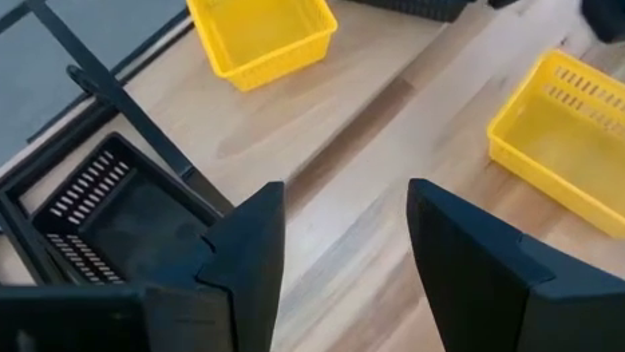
**Does 600 mm of forward motion overshoot the yellow basket at <612, 153>, in terms of where the gripper's fingertips end up?
A. No B. Yes**
B.

**Considering only the image's vertical axis, to reach the black basket at <121, 220>, which way does the yellow basket at <612, 153> need to move?
A. down B. up**
A.

**moving the gripper right: does that increase its distance from the yellow basket at <612, 153>?
A. Yes B. No**
B.

**How should the gripper move laterally to back off from the black basket at <121, 220>: to the right or to the left?
A. left B. right**
B.

**Along the gripper's pointing axis, does a displacement of 400 mm leave the fingertips short of the plane level with the black basket at <121, 220>?
A. No B. Yes**
A.

